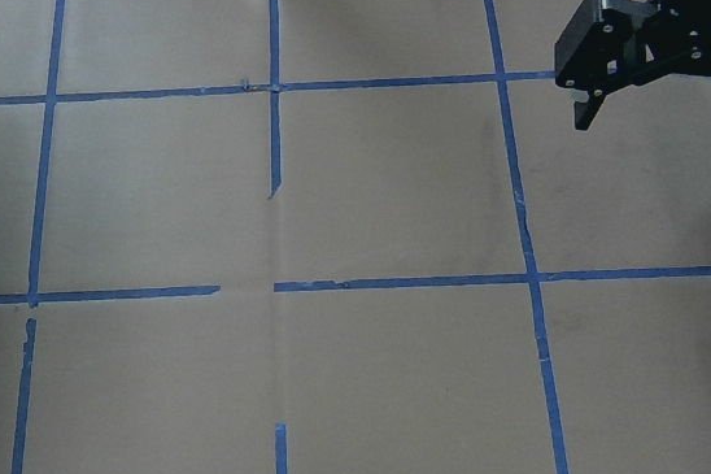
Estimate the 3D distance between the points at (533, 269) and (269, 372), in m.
0.274
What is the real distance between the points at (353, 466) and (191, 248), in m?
0.268
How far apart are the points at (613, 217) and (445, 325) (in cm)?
20.6
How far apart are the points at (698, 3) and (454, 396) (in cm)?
45.4
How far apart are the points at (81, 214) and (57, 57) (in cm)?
20.8
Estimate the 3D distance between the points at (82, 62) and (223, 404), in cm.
43.2
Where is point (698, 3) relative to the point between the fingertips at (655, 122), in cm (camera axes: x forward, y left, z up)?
-12.8, 3.5, 3.2
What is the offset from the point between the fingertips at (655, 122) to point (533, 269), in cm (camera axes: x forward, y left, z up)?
30.7, -1.7, -8.1
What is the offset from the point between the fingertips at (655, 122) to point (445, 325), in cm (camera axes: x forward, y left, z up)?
29.5, 7.1, -13.4
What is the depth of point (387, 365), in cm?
84.3
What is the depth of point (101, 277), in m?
0.898
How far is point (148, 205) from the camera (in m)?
0.931
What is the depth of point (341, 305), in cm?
87.1
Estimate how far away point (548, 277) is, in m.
0.871
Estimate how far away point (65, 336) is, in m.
0.874
